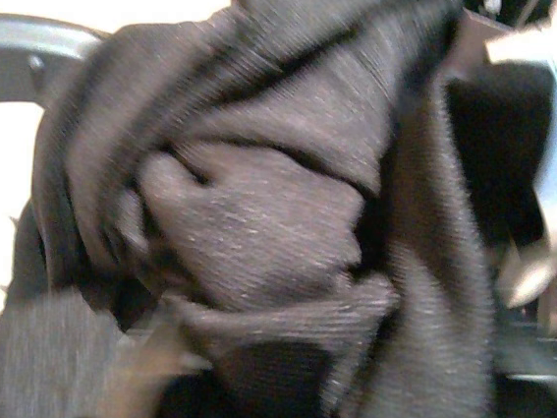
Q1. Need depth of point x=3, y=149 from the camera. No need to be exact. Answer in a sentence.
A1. I'd say 11in.

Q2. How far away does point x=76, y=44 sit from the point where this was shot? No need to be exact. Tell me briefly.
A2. Roughly 10in from the viewpoint.

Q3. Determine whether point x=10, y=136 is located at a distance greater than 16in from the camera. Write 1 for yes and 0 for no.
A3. 0

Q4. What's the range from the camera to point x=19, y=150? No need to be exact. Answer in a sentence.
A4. It's roughly 12in from the lens.

